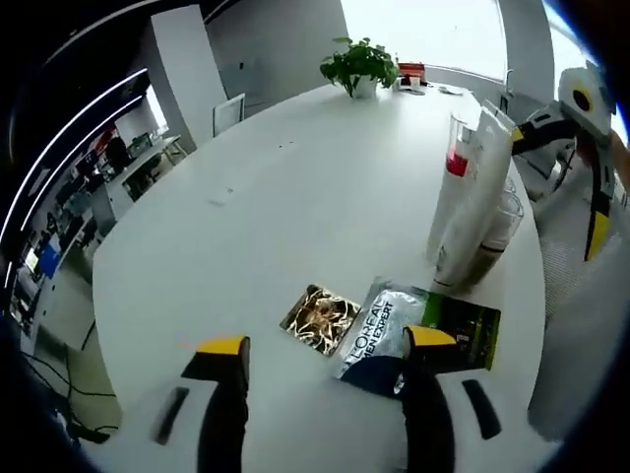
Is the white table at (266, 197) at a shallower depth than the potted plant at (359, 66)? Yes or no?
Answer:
yes
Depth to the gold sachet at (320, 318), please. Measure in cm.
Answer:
It's 20.5 cm away.
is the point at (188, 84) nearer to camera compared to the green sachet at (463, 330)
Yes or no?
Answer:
no
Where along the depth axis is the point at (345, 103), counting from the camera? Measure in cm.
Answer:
Depth: 77.1 cm.
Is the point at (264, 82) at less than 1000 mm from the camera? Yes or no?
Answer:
no
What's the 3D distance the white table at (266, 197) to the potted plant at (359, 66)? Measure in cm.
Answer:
About 77.9 cm apart.
